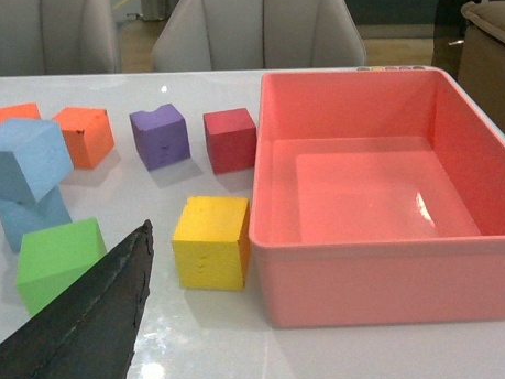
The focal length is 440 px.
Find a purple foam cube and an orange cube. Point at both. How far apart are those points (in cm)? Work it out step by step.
Purple foam cube: at (160, 130), depth ≈ 56.2 cm
Orange cube: at (86, 128), depth ≈ 56.3 cm
Difference in the image plane ≈ 9.6 cm
Depth difference = 56.3 - 56.2 = 0.1 cm
Total distance = √(difference in the image plane² + depth difference²) = √(9.6² + 0.1²) = 9.6 cm
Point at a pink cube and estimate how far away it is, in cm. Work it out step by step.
Position in the image: (230, 130)
Opposite edges: (227, 110), (236, 170)
Size in the image = √((236 - 227)² + (170 - 110)²) = 61 px
Real size ≈ 8.0 cm
Distance from the camera = focal length × real size / size in the image = 440 × 8.0 / 61 = 57.7 cm
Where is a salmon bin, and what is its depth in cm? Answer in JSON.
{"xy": [394, 196], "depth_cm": 52.3}
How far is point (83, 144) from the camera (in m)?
0.564
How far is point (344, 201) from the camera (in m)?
0.520
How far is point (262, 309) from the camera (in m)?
0.392
